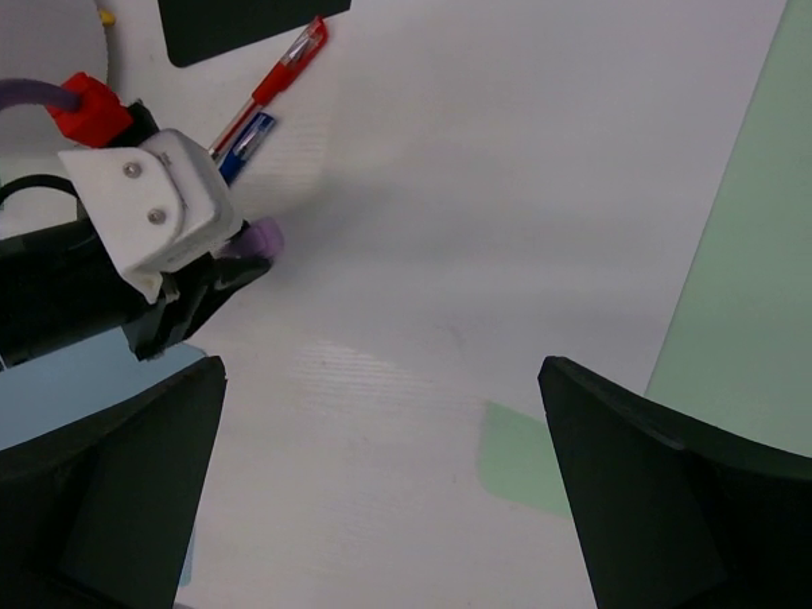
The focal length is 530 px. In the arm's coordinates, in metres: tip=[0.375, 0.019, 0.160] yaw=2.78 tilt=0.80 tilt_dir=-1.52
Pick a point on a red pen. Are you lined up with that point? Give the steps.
Red pen: pixel (310, 42)
Going straight down, the gripper lands at: (498, 294)
Error right in the picture ≈ -0.115 m
Error up in the picture ≈ 0.151 m
Picture right, in the arm's axes = (cos(yaw), sin(yaw)) = (cos(2.78), sin(2.78)) = (-0.935, 0.354)
Picture up, in the arm's axes = (-sin(yaw), cos(yaw)) = (-0.354, -0.935)
Move = error right × picture right + error up × picture up = -0.115 × (-0.935, 0.354) + 0.151 × (-0.354, -0.935) = (0.054, -0.182) m
New position = tip + move = (0.375, 0.019) + (0.054, -0.182) = (0.429, -0.163) m
Distance to move = √(0.054² + (-0.182)²) = 0.190 m
Lined up (within 0.02 m)? 0.190 ≥ 0.02, so no
